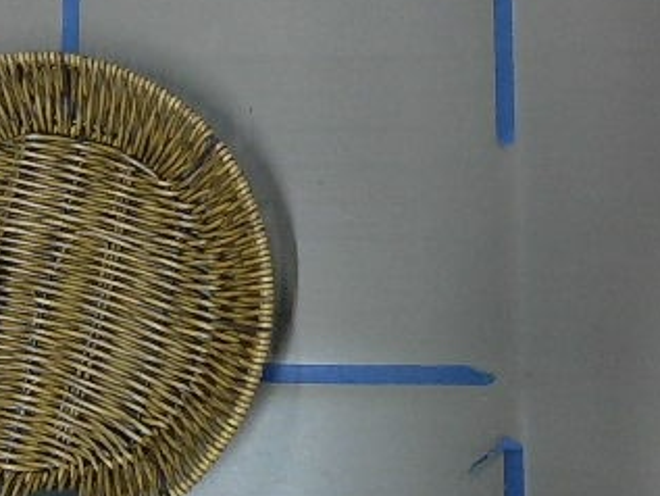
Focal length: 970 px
| point (184, 417) distance to camera (cm) | 49 |
| estimated 3D distance, point (96, 213) to point (184, 417) (cm) | 12 |
| line length point (565, 344) to point (40, 65) (cm) | 31 |
